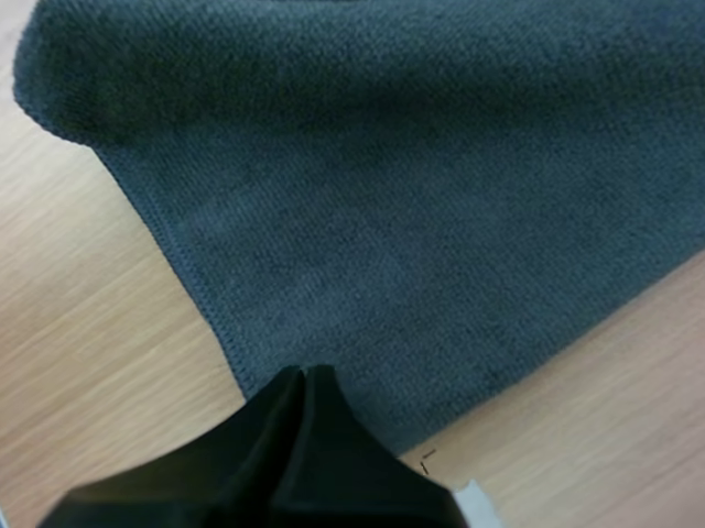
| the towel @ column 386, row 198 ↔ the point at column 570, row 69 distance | 6.0 cm |
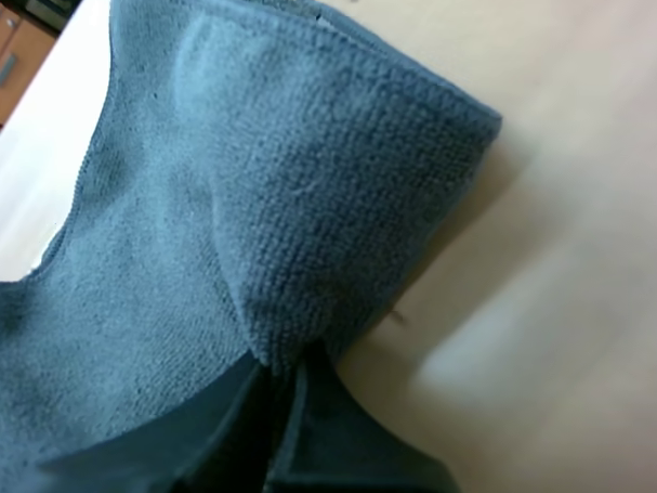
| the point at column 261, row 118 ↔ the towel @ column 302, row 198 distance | 2.5 cm |
